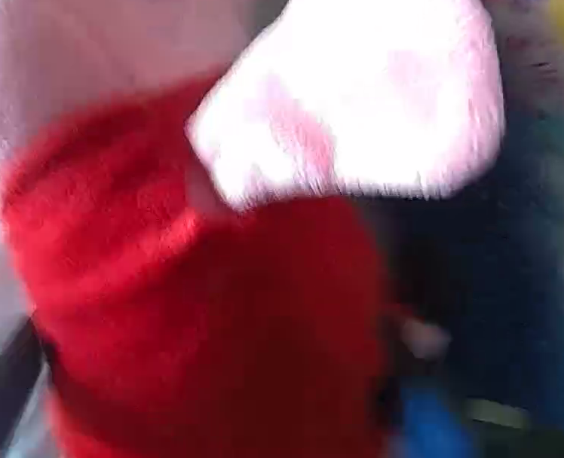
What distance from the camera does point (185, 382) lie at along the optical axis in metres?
0.094

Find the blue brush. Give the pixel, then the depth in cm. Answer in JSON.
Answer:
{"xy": [491, 279], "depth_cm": 15.7}

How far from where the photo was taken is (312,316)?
0.108 meters

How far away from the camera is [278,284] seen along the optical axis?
0.105 metres

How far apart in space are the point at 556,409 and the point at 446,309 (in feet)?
0.205

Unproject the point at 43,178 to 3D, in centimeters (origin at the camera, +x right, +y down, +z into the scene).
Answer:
(-5.6, -1.1, 9.9)

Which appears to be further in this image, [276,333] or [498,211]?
[498,211]

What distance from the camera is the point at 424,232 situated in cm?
16.2

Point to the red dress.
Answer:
(160, 159)

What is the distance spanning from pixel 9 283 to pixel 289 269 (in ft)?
0.452

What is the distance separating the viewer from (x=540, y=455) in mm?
68

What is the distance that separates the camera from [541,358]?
15.0cm

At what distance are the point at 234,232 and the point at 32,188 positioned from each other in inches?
1.96

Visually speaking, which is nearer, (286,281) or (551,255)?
(286,281)

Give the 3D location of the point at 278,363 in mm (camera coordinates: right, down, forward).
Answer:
(0, 30, 103)

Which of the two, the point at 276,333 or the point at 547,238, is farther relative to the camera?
the point at 547,238

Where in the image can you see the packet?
(558,8)

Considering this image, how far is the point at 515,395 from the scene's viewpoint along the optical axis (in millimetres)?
148

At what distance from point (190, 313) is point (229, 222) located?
2.1 centimetres

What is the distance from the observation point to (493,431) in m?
0.074
